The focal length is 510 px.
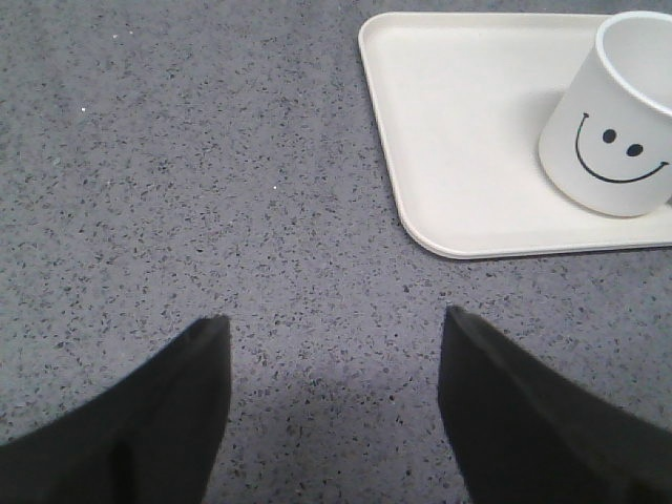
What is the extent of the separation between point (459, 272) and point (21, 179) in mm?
255

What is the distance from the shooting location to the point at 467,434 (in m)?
0.10

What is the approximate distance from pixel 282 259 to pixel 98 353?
101mm

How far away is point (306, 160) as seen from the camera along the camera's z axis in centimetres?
32.6

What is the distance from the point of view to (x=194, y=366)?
9.5cm

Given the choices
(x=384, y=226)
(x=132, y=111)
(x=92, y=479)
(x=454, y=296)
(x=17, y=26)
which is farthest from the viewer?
(x=17, y=26)

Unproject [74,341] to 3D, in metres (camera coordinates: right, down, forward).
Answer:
(-0.126, 0.054, 0.249)

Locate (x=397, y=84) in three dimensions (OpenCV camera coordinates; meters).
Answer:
(0.044, -0.104, 0.372)

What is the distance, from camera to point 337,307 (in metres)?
0.27

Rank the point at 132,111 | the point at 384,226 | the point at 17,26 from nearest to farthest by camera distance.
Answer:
1. the point at 384,226
2. the point at 132,111
3. the point at 17,26

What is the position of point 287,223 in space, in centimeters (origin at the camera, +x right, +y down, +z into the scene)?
(-2.9, -0.3, 29.9)

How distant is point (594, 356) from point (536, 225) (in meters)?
0.08

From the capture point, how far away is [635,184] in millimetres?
291

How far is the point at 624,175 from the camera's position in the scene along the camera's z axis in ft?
0.95

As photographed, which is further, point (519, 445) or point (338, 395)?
point (338, 395)

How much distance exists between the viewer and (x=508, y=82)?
0.39 metres

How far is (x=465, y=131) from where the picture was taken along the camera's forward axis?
13.91 inches

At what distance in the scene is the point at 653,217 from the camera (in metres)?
0.33

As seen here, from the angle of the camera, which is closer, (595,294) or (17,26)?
(595,294)

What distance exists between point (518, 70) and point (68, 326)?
13.65 inches

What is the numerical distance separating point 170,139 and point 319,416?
7.52 inches

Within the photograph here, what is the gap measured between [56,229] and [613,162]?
0.31 metres

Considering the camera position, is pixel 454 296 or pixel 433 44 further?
pixel 433 44
